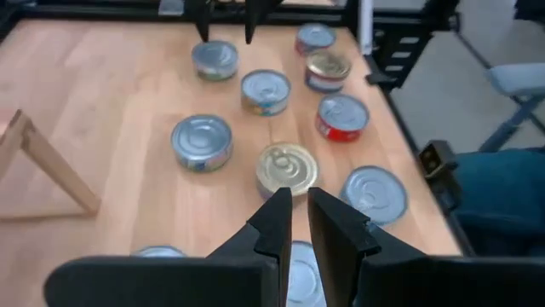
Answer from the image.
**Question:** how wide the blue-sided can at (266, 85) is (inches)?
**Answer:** Something like 3.2 in.

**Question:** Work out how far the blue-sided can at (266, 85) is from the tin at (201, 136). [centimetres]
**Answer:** Straight line: 15.2 cm.

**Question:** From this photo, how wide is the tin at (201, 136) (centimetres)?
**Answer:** Close to 8.3 cm.

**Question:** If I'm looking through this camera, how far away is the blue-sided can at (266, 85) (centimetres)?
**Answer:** Maybe 47.5 cm.

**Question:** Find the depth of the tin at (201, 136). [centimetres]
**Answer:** 39.6 cm.

